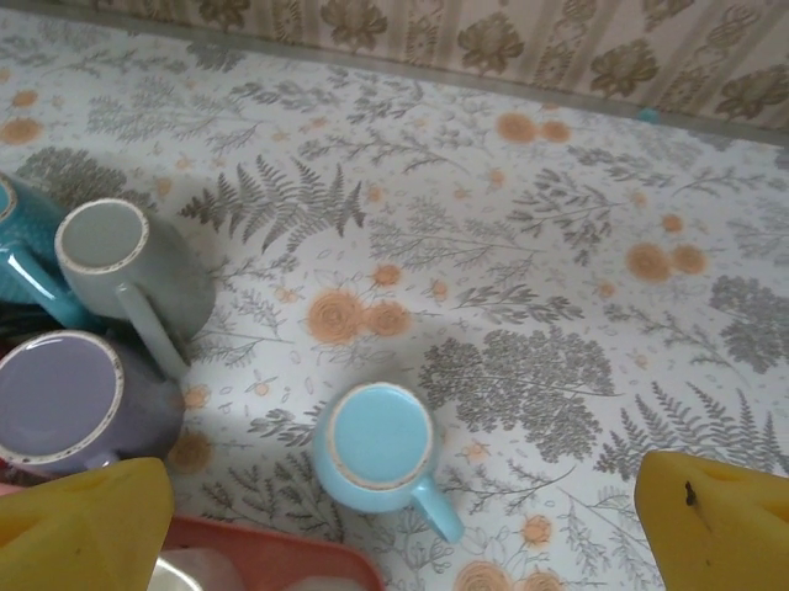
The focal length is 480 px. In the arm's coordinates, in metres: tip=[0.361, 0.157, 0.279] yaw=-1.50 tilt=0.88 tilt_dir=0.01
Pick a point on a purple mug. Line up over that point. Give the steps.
Purple mug: pixel (56, 399)
Where the gripper would land: (375, 506)
Gap right in the image ≈ -0.176 m
Gap up in the image ≈ 0.055 m
Image right, in the arm's axes = (cos(yaw), sin(yaw)) = (cos(-1.50), sin(-1.50)) = (0.071, -0.997)
Image up, in the arm's axes = (-sin(yaw), cos(yaw)) = (0.997, 0.071)
Move = gap right × image right + gap up × image up = -0.176 × (0.071, -0.997) + 0.055 × (0.997, 0.071) = (0.042, 0.179) m
Target = tip + move = (0.361, 0.157) + (0.042, 0.179) = (0.403, 0.336) m
Length of the move = √(0.042² + 0.179²) = 0.184 m
Lined up to begin with (within 0.02 m)? 0.184 ≥ 0.02, so no
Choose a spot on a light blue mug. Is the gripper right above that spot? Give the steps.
Light blue mug: pixel (376, 447)
Where the gripper would land: (375, 506)
Gap right in the image ≈ 0.000 m
Gap up in the image ≈ 0.028 m
Image right, in the arm's axes = (cos(yaw), sin(yaw)) = (cos(-1.50), sin(-1.50)) = (0.071, -0.997)
Image up, in the arm's axes = (-sin(yaw), cos(yaw)) = (0.997, 0.071)
Move = gap right × image right + gap up × image up = 0.000 × (0.071, -0.997) + 0.028 × (0.997, 0.071) = (0.028, 0.002) m
Target = tip + move = (0.361, 0.157) + (0.028, 0.002) = (0.389, 0.159) m
Length of the move = √(0.028² + 0.002²) = 0.028 m
Lined up (within 0.02 m)? 0.028 ≥ 0.02, so no
